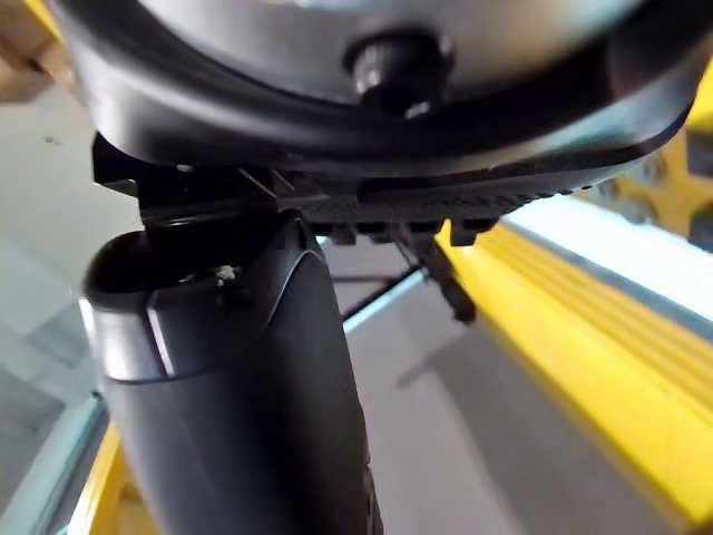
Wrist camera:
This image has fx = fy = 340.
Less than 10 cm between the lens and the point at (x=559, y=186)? Yes.
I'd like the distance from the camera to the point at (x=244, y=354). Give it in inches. 2.2 in.
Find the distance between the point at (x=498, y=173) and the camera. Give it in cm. 6.7 cm.
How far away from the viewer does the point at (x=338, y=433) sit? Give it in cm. 8.0 cm.
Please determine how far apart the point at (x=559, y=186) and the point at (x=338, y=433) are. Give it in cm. 7.3 cm.
